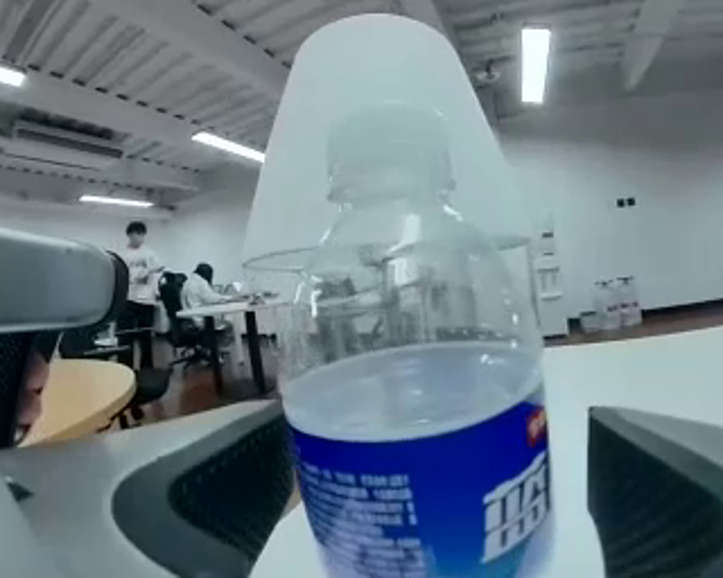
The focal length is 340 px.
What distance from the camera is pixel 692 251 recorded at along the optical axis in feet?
8.108

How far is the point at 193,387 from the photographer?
3.041m

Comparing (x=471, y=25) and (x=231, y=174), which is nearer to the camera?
(x=471, y=25)

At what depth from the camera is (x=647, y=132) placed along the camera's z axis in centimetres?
251.6

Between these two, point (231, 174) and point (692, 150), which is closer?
point (692, 150)

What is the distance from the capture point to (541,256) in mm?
3003

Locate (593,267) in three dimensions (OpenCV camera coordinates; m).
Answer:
(2.396, -0.168, 3.011)

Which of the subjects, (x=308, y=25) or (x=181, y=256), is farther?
(x=181, y=256)

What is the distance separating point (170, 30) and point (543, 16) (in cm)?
282.3

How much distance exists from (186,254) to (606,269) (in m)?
6.085

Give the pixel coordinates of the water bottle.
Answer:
(412, 520)

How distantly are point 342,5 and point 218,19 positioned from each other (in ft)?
3.106

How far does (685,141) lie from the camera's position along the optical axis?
232.0cm

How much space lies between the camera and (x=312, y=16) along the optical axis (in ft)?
7.016

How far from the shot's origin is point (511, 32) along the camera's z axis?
2221mm

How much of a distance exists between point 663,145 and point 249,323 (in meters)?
4.405

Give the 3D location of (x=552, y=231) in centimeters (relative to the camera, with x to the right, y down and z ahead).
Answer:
(185.9, -53.8, 294.1)

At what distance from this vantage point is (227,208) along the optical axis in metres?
5.072
